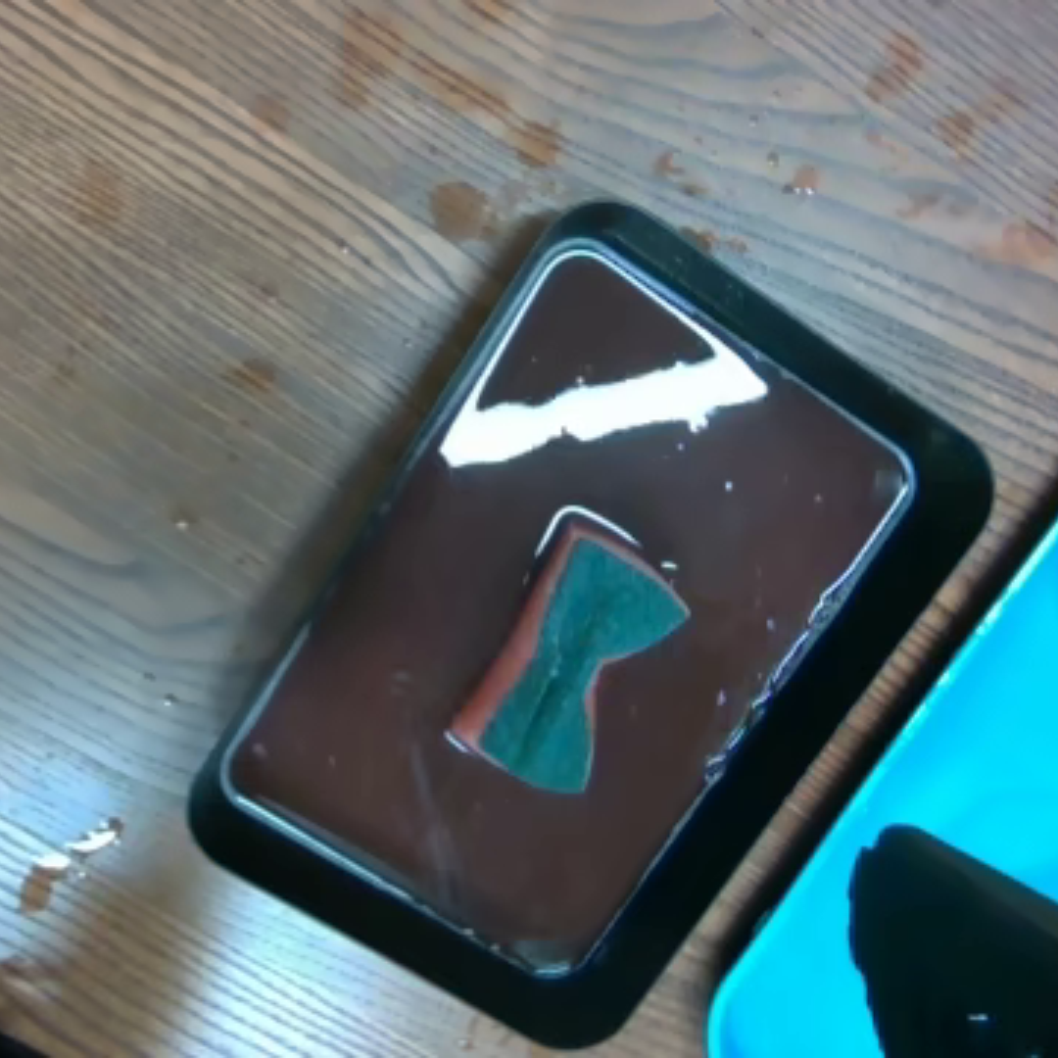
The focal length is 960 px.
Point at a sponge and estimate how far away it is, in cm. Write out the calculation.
Location: (603, 606)
Endpoints: (507, 768), (634, 550)
Size in pixels = √((634 - 507)² + (768 - 550)²) = 252 px
Physical size ≈ 9.9 cm
Depth = focal length · physical size / size in pixels = 960 · 9.9 / 252 = 37.7 cm
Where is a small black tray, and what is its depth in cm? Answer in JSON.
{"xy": [571, 1003], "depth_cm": 38.3}
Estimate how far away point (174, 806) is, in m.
0.38
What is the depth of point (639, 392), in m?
0.36
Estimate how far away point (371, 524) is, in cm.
36.0
